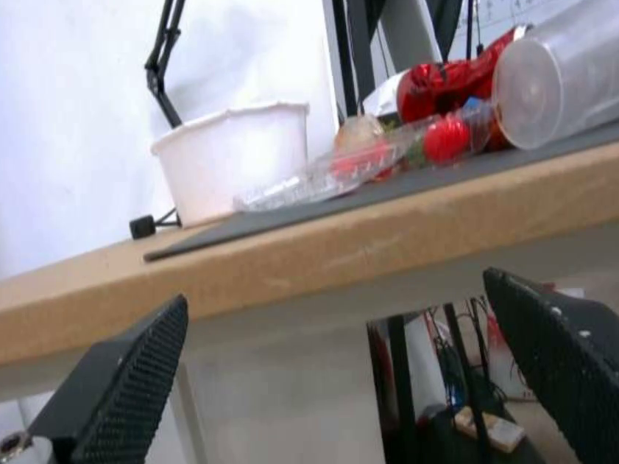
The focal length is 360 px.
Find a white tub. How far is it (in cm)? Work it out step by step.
Location: (218, 156)
Edge pixels: (168, 185), (305, 127)
Apparent size = sqrt((305 - 168)^2 + (185 - 127)^2) = 149 px
Actual size: about 19.2 cm
Distance from the camera = focal length * actual size / apparent size = 360 * 19.2 / 149 = 46.4 cm
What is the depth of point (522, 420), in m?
1.255
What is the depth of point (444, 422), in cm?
119.0
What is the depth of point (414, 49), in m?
1.332
